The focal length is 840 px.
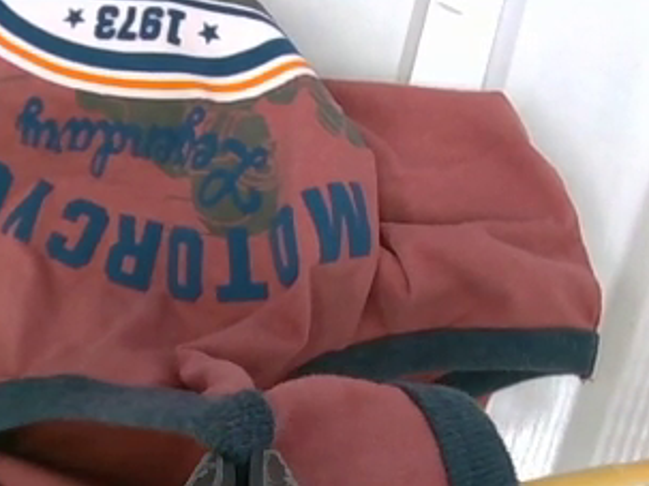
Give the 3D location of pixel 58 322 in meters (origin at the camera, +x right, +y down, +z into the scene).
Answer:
(-0.104, 0.031, 0.321)

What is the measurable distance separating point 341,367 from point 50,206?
0.129m

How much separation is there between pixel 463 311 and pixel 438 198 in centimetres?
4.6

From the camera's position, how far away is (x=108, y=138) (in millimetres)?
318

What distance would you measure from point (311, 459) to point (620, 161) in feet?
0.848

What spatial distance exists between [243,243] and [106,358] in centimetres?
6.9

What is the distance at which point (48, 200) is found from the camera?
324mm

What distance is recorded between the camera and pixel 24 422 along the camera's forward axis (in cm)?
28.5

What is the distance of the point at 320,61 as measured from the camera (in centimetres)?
37.9

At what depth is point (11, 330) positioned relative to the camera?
0.319m

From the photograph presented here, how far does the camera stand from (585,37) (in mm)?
381

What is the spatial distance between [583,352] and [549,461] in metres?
0.068

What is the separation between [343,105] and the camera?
338 millimetres

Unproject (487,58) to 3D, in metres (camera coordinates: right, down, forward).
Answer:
(0.066, -0.074, 0.361)

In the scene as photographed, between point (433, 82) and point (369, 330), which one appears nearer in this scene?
point (369, 330)

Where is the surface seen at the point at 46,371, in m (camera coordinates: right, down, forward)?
(-0.109, 0.050, 0.317)

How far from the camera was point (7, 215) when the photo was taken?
32.5 cm

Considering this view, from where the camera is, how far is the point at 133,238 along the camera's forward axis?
1.043 feet

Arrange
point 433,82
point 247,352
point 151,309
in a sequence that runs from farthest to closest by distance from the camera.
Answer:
point 433,82, point 151,309, point 247,352

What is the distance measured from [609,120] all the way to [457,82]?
7.0 cm

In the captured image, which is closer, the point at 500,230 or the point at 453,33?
the point at 500,230

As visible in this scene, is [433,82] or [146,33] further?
[433,82]

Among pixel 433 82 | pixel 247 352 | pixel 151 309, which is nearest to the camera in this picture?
pixel 247 352
